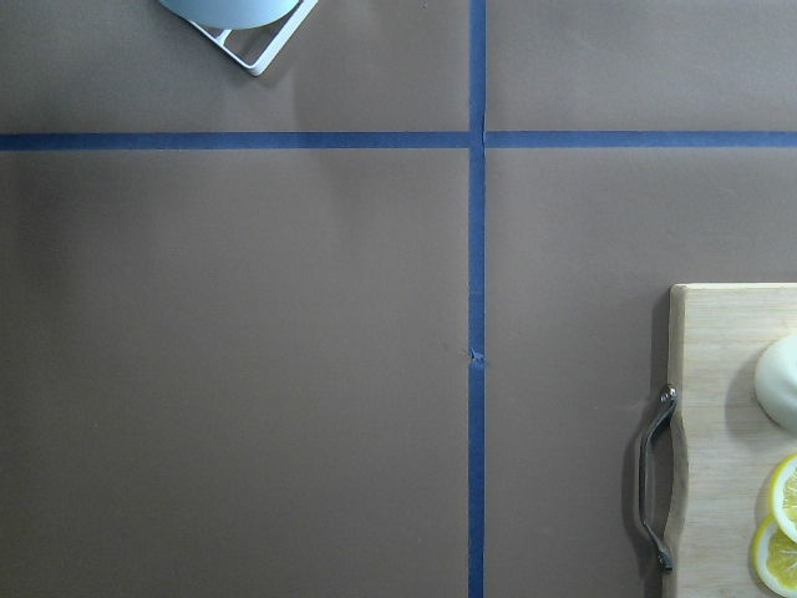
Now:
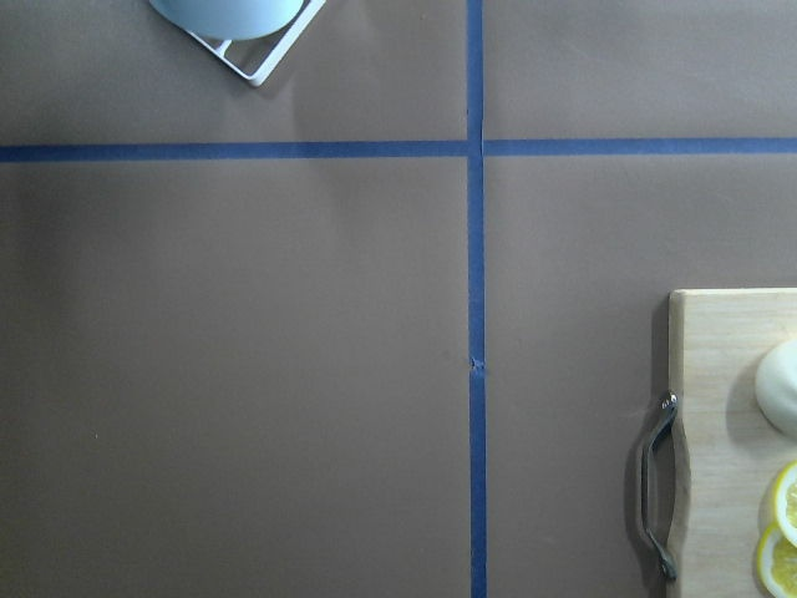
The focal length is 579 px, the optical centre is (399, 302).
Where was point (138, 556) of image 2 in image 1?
[139, 544]
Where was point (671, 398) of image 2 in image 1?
[671, 391]
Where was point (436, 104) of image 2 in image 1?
[438, 94]
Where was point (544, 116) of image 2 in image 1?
[547, 107]
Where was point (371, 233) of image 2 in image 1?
[372, 224]
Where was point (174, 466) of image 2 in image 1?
[175, 456]
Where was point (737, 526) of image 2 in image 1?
[734, 519]
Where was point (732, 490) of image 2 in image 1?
[730, 483]
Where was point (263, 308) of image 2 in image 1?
[263, 299]
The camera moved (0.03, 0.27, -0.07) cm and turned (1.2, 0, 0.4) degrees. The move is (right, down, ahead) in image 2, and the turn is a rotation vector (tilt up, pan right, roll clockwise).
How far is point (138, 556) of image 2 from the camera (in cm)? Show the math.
Same point in image 1: (139, 544)
Lens distortion: small
Corrected for the turn = (139, 544) rotated by (-1.2, 0, -0.4) degrees = (138, 560)
Parallax in y = 560 - 556 = 4 px, too small to triangulate
Depth ≈ 35.8 cm
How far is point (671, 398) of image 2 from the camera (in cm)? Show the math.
Same point in image 1: (671, 391)
Lens distortion: small
Corrected for the turn = (671, 391) rotated by (-1.2, 0, -0.4) degrees = (673, 402)
Parallax in y = 402 - 398 = 4 px, too small to triangulate
Depth ≈ 35.8 cm
